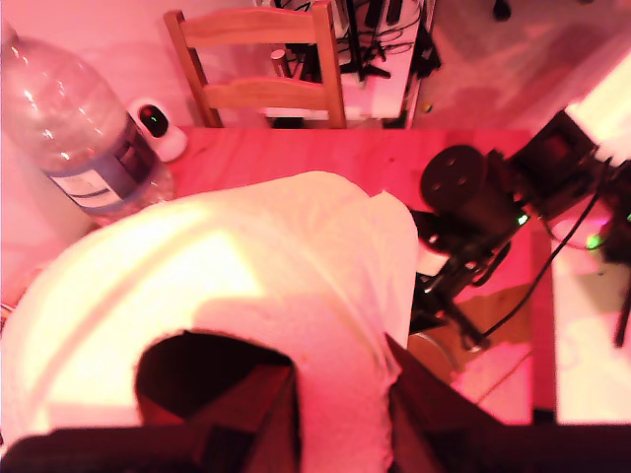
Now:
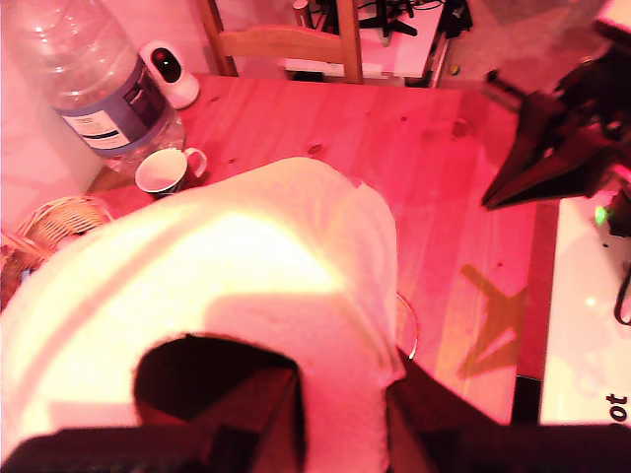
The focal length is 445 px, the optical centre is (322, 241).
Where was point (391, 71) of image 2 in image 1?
[369, 113]
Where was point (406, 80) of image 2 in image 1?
[384, 121]
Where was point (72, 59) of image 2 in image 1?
[61, 121]
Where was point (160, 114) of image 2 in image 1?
[150, 169]
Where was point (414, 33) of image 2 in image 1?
[388, 75]
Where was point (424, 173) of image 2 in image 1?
hidden
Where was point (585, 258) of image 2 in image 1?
[584, 286]
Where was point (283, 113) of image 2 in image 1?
[272, 161]
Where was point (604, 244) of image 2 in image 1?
[600, 273]
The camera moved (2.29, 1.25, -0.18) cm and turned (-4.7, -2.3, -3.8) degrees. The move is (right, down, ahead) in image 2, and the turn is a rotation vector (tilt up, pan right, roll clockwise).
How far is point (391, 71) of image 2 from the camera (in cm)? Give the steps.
Match in image 1: (369, 113)
Lens distortion: small
Without the rotation = (369, 113) rotated by (4.7, 2.3, 3.8) degrees = (399, 76)
Shift in x = 399 - 391 = 8 px, too small to triangulate
Estimated depth ≈ 134.1 cm
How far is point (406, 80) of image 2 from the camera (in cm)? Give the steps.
Match in image 1: (384, 121)
Lens distortion: small
Without the rotation = (384, 121) rotated by (4.7, 2.3, 3.8) degrees = (414, 85)
Shift in x = 414 - 406 = 8 px, too small to triangulate
Estimated depth ≈ 138.4 cm
